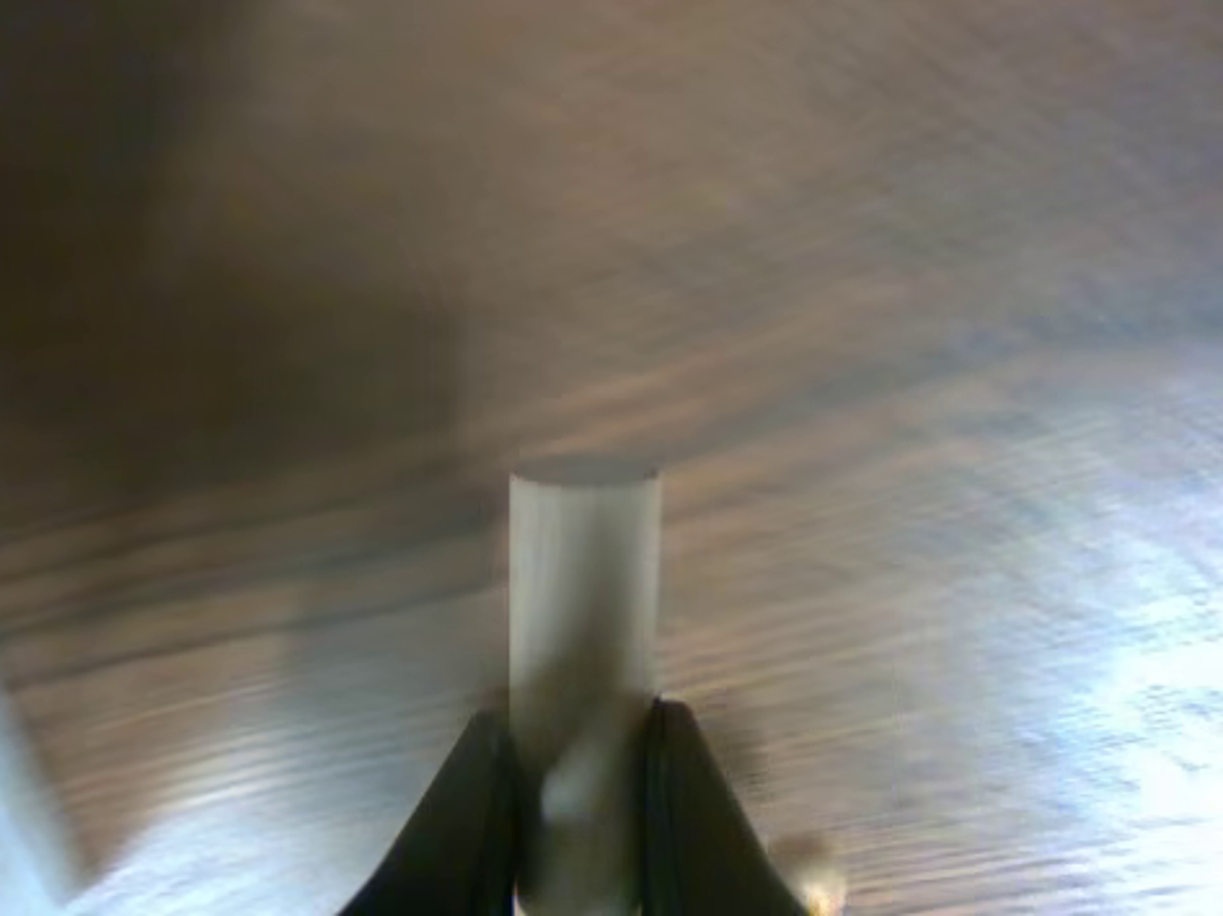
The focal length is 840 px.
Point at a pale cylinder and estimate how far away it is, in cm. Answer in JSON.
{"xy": [580, 498], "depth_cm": 8.5}
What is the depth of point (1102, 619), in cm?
12.3
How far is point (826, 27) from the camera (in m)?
0.115
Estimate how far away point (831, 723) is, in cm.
13.3
